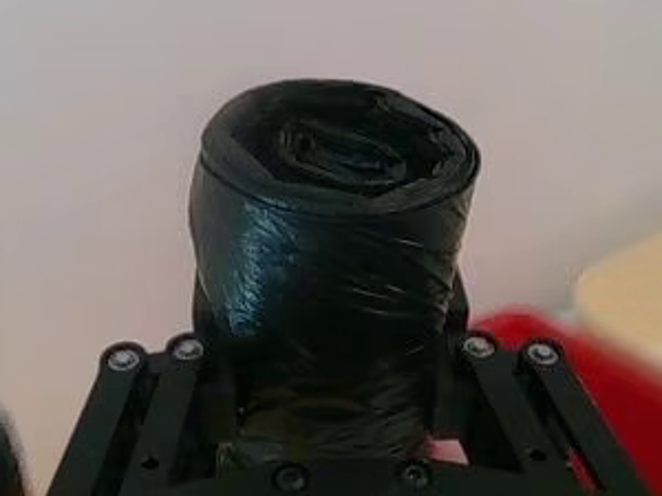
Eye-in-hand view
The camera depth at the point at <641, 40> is 51 cm.
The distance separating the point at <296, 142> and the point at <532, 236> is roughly 38 cm.
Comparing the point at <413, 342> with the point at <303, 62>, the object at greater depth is the point at <303, 62>.
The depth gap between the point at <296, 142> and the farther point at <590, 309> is 32 cm.
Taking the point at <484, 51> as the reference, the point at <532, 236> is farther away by 7 cm.
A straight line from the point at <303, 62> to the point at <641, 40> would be 23 cm long.
